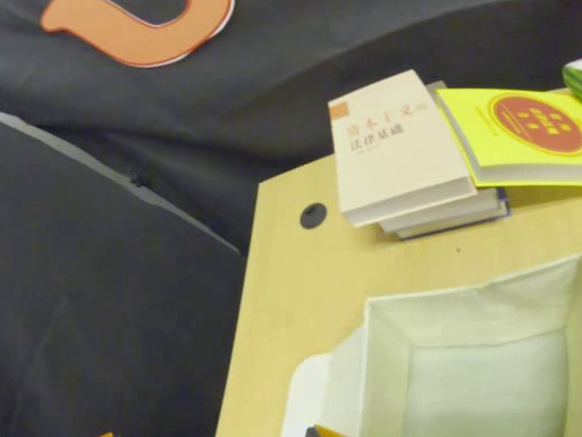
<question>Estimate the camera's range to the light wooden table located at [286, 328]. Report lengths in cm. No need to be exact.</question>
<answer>57</answer>
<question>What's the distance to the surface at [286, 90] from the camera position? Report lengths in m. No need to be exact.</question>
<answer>0.68</answer>
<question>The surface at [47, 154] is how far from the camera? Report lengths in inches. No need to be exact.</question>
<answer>29</answer>
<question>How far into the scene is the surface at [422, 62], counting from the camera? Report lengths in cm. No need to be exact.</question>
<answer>59</answer>
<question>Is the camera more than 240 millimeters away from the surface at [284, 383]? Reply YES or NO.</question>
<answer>YES.</answer>
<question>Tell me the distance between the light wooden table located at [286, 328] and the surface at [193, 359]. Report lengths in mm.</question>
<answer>421</answer>
